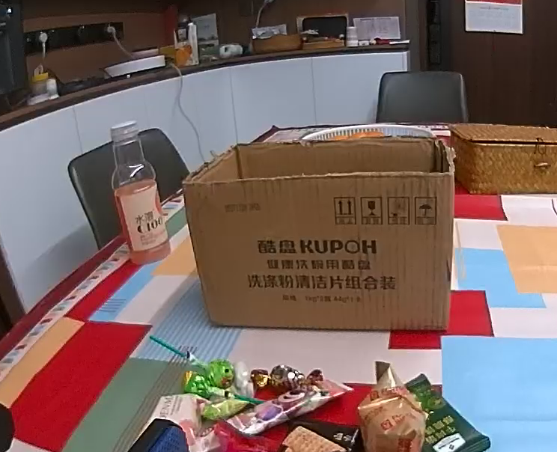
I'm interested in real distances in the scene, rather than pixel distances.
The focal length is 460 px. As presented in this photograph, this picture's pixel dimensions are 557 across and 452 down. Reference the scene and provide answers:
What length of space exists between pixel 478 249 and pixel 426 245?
8.48 inches

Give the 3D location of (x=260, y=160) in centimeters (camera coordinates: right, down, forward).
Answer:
(-2.1, -7.4, 52.3)

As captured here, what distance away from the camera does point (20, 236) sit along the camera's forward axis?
1.093 metres

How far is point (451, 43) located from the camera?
234.1 centimetres

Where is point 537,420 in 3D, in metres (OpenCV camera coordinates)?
(0.182, 0.139, 0.271)

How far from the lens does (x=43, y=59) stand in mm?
1588

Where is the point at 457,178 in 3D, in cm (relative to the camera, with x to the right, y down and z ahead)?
(31.5, -9.1, 78.2)

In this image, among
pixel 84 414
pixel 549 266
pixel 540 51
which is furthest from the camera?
pixel 540 51

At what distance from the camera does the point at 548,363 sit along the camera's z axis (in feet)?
1.060

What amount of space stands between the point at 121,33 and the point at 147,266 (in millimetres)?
1853

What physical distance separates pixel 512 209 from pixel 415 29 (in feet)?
6.309

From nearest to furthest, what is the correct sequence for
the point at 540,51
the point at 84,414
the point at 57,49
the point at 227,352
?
the point at 84,414, the point at 227,352, the point at 57,49, the point at 540,51

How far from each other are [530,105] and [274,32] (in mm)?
1509

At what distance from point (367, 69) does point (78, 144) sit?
1392 millimetres

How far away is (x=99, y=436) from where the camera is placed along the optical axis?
33.2cm

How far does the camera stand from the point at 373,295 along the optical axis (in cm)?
39.0

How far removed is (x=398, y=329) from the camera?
1.310 ft

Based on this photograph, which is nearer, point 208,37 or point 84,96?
point 84,96

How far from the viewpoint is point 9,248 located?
1053 millimetres

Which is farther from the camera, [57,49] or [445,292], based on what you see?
[57,49]

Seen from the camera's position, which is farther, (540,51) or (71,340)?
(540,51)

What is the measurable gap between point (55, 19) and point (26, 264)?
1106mm

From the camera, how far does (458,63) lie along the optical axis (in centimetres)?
237.7
